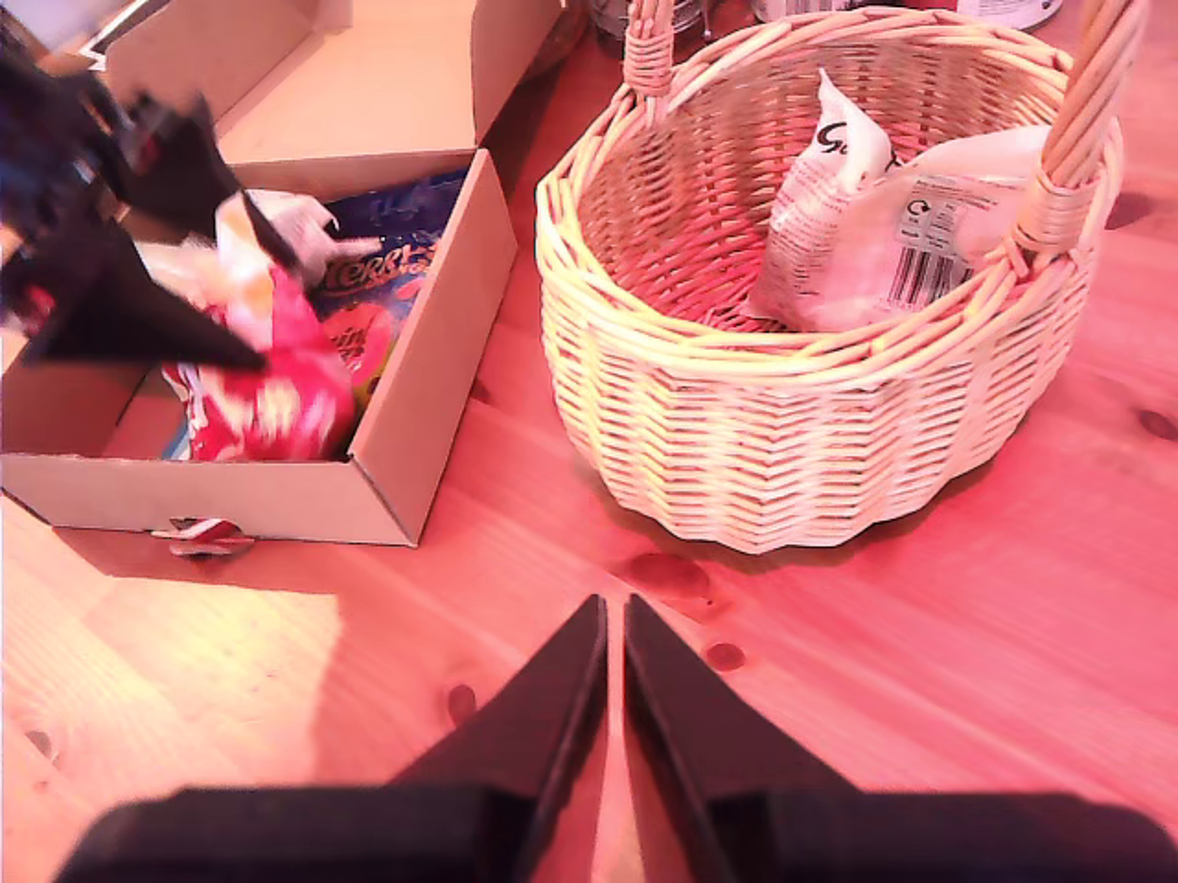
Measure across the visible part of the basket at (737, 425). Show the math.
Actual size ~ 17.6 cm
Edges: (542, 276), (1092, 276)
Size in the image = 1092 - 542 = 550 px
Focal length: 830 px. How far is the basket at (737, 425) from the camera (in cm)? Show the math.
Distance from the camera = focal length * actual size / size in the image = 830 * 17.6 / 550 = 26.6 cm
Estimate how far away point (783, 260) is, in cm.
34.9
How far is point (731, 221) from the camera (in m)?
0.373
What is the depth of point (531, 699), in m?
0.095
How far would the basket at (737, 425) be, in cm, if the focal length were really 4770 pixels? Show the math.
Distance from the camera = focal length * actual size / size in the image = 4770 * 17.6 / 550 = 152.6 cm
